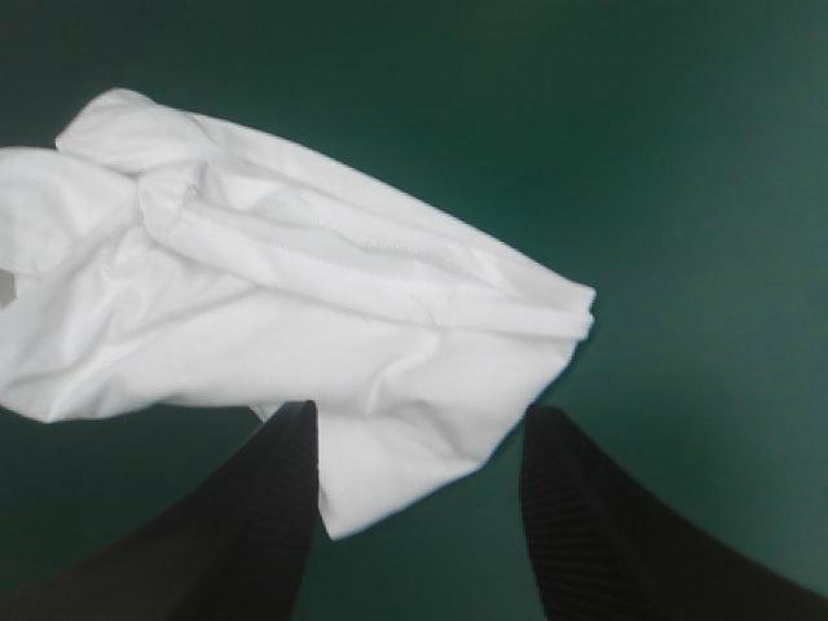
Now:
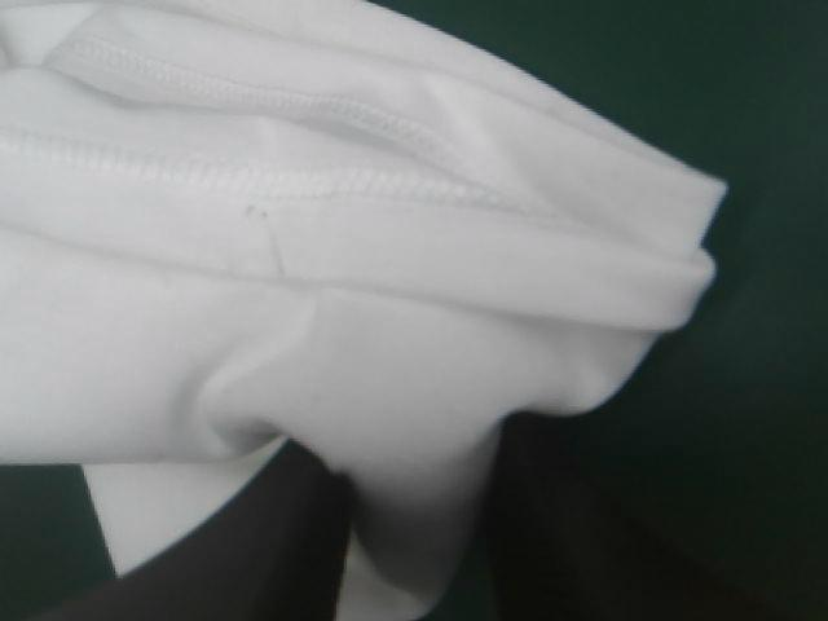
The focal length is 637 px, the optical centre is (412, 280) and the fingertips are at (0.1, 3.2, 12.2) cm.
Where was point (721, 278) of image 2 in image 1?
[598, 321]
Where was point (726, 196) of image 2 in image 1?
[596, 295]
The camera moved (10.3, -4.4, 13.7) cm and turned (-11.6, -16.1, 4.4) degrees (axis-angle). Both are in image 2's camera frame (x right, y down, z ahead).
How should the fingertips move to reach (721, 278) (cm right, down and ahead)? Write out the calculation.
In image 1: (598, 321)
Lens distortion: small
With the camera's turn undone = (598, 321) rotated by (11.6, 16.1, -4.4) degrees = (817, 163)
Disparity in y = 163 - 278 = -115 px
Pixels from centre = 163 - 280 = -117 px
Depth = (focal length · move down - pixels from centre · move ahead) / disparity = (637 · (-4.4) - (-117) · 13.7) / (-115) = (-2802.8 - (-1602.9)) / (-115) = -1199.9 / (-115) = 10.4 cm
Right of the camera = (x - centre x) · depth / focal length = (721 - 412) · 10.4 / 637 = 5.0 cm
Down from the camera = (y - centre y) · depth / focal length = (278 - 280) · 10.4 / 637 = 0.0 cm
Offset = (right, down, depth) - fingertips = (5.0, 0.0, 10.4) - (0.1, 3.2, 12.2) = (4.9, -3.2, -1.8) cm
Would the fingertips close on that exact spot? no
